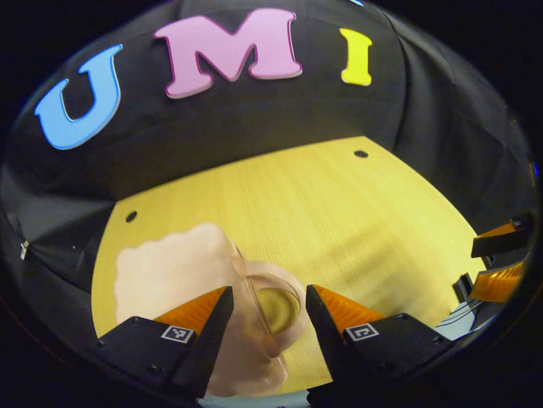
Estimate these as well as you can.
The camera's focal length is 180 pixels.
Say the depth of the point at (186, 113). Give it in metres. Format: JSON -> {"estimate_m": 0.345}
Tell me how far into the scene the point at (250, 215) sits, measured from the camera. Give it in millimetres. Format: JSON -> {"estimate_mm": 412}
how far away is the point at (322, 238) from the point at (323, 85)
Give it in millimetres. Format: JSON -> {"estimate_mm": 442}
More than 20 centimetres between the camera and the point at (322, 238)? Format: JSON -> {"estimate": true}
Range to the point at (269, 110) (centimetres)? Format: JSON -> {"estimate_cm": 41.4}
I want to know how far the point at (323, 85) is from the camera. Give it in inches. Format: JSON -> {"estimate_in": 14.8}
